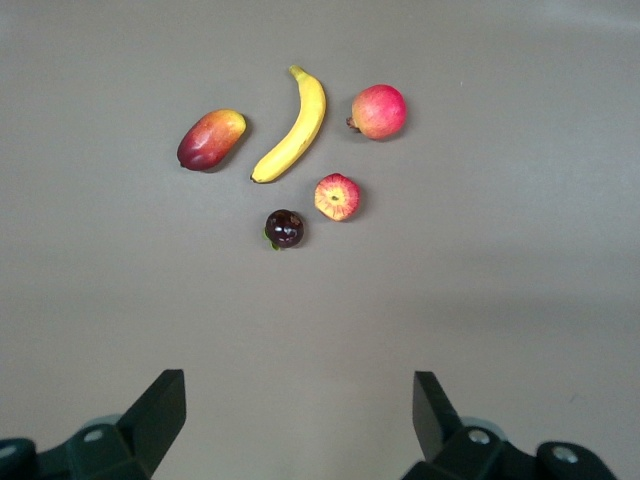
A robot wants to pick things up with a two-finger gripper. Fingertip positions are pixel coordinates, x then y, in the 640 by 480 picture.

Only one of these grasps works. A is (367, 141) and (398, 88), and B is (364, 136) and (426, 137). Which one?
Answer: A

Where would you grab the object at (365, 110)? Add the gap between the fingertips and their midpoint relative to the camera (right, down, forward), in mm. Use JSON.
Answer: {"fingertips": [[348, 111], [409, 115]], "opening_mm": 90, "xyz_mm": [81, -192, 568]}

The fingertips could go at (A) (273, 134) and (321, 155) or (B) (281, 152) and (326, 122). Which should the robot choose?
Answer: A

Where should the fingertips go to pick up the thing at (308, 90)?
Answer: [[287, 129], [322, 142]]

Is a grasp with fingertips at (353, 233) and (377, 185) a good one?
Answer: No

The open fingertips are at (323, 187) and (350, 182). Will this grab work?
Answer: No

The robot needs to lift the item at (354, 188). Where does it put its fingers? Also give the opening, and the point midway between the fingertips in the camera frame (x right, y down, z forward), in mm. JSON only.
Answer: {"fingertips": [[331, 225], [344, 168]], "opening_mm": 89, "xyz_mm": [23, -72, 596]}

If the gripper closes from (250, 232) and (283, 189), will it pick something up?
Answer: No

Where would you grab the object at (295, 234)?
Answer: [[279, 203], [293, 252]]

